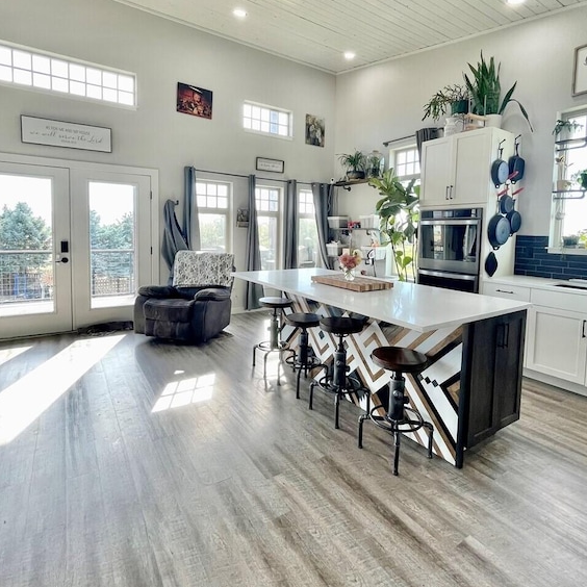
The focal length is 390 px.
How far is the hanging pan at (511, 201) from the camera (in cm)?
428.5
